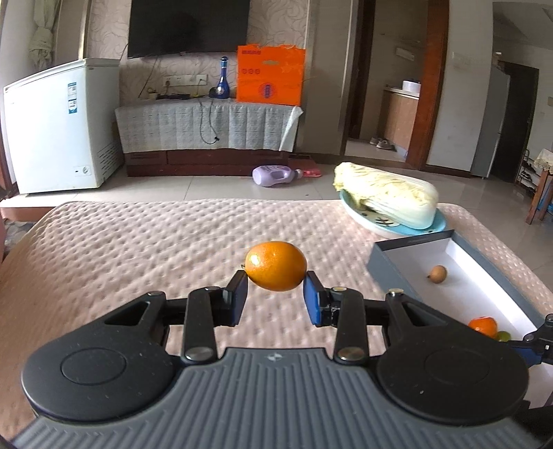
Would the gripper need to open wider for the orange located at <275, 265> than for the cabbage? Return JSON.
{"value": "no"}
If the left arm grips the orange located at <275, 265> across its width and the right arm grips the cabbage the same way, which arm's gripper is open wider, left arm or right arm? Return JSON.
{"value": "right arm"}
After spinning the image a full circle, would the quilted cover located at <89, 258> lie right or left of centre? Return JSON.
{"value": "left"}
